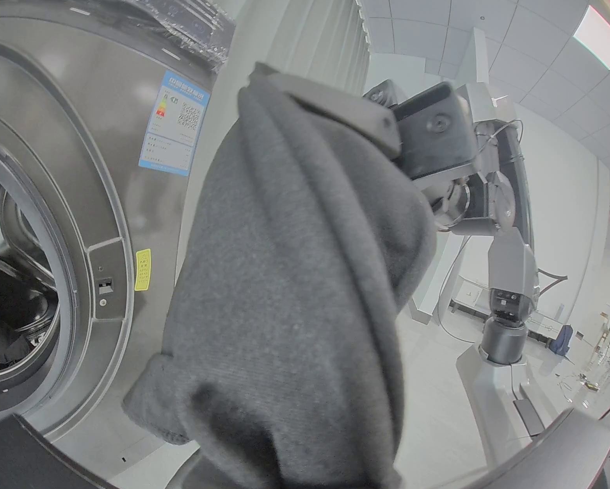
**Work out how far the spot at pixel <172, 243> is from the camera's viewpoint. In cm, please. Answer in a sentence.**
Looking through the camera, the spot at pixel <172, 243> is about 23 cm away.

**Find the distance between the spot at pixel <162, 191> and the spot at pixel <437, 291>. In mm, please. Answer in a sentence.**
As the crow flies, the spot at pixel <162, 191> to the spot at pixel <437, 291> is 1813 mm.

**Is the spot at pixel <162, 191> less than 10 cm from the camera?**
No

